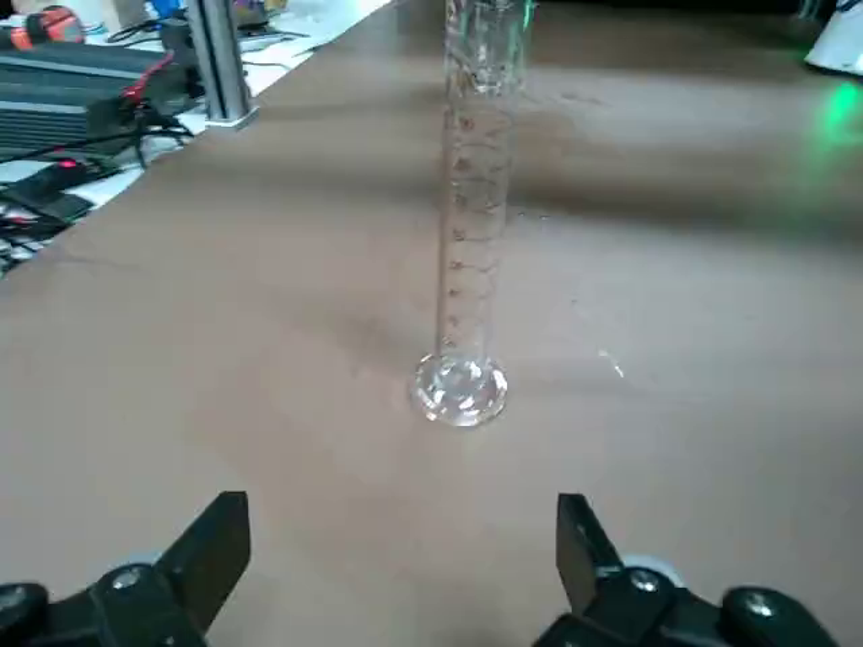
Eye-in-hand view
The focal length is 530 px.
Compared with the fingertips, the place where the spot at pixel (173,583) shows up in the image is lower.
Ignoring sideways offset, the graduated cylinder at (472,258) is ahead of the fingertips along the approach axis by 9.9cm.
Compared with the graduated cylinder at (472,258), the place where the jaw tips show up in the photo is lower.
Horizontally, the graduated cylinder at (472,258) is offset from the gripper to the right.
